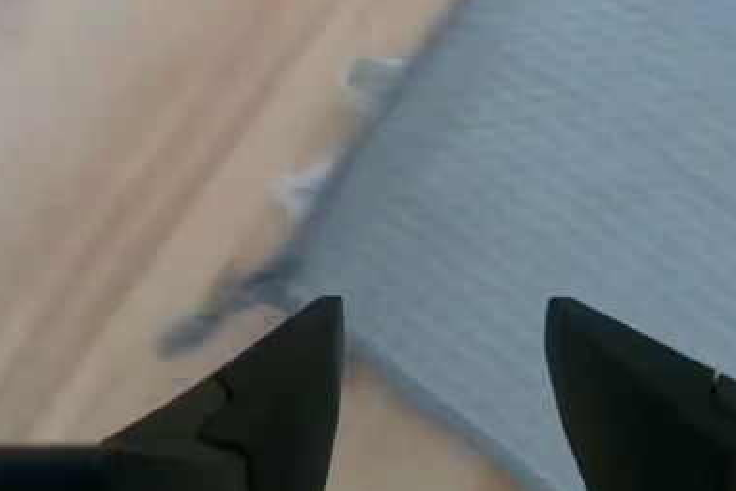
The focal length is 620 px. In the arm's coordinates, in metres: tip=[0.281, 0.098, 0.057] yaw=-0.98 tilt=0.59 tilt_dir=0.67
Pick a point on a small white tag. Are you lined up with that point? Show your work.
Small white tag: at (372, 75)
Going straight down, the gripper lands at: (442, 347)
Error right in the picture ≈ -0.020 m
Error up in the picture ≈ 0.080 m
Picture right, in the arm's axes = (cos(yaw), sin(yaw)) = (cos(-0.98), sin(-0.98)) = (0.557, -0.830)
Picture up, in the arm's axes = (-sin(yaw), cos(yaw)) = (0.830, 0.557)
Move = error right × picture right + error up × picture up = -0.020 × (0.557, -0.830) + 0.080 × (0.830, 0.557) = (0.055, 0.061) m
Goal = tip + move = (0.281, 0.098) + (0.055, 0.061) = (0.336, 0.159) m
Length of the move = √(0.055² + 0.061²) = 0.082 m
Lined up (within 0.02 m)? 0.082 ≥ 0.02, so no
